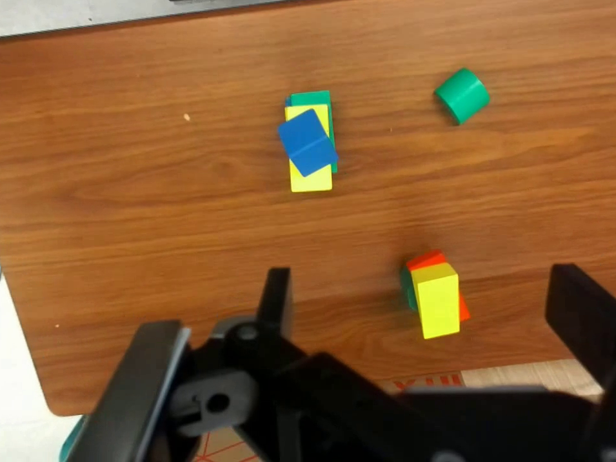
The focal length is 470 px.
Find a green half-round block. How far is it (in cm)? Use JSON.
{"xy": [463, 96], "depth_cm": 38.4}
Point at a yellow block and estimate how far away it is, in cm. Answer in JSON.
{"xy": [435, 279], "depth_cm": 35.8}
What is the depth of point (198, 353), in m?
0.11
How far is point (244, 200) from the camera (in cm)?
41.7
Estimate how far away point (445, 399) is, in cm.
9.5
